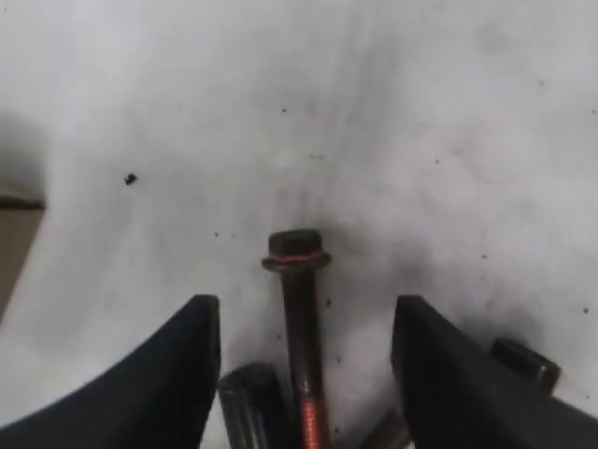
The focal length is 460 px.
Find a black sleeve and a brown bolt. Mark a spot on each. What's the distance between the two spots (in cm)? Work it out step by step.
Black sleeve: pixel (249, 405), depth: about 12.2 cm
Brown bolt: pixel (299, 310), depth: about 13.4 cm
Offset in the image plane: about 2.5 cm
Depth offset = 13.4 - 12.2 = 1.2 cm
Total distance = sqrt(offset in the image plane^2 + depth offset^2) = sqrt(2.5^2 + 1.2^2) = 2.8 cm
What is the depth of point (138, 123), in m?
0.151
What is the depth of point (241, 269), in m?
0.148
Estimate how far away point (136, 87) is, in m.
0.151
